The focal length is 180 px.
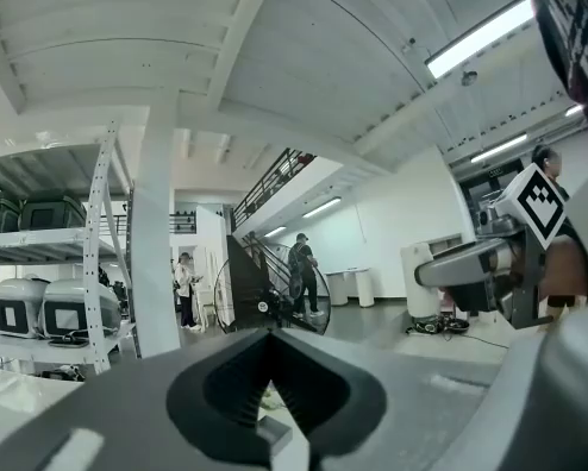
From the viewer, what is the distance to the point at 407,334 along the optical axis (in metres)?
2.207

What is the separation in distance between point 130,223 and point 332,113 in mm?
2181

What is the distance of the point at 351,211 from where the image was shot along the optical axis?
391.1 cm

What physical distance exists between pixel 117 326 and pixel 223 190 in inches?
242.57

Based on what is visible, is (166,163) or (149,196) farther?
(166,163)

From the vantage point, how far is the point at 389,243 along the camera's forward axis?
10.801 feet

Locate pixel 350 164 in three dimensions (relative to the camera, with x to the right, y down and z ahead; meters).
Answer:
(0.846, -1.036, 2.549)

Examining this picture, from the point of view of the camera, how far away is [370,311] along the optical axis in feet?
9.876

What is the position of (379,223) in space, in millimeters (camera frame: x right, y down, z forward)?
(1672, -246, 3440)

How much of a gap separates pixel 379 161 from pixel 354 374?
3.337 metres

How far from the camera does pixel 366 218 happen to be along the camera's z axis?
11.986 feet

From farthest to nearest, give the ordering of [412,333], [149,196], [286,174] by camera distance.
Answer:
[286,174], [412,333], [149,196]

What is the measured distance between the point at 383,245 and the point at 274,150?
4.371m

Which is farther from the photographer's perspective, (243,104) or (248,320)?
(243,104)

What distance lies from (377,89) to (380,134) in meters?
0.654

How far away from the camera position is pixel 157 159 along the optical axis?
3.046 feet

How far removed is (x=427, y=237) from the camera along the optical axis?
2.754 metres

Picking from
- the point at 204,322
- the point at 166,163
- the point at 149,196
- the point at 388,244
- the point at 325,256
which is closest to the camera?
the point at 149,196

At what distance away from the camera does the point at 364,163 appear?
2.563m

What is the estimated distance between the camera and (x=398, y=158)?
295.6 cm

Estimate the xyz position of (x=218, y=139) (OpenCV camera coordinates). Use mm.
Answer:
(-2351, -3136, 5072)

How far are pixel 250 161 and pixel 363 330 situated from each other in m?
6.024

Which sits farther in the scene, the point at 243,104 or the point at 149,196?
the point at 243,104
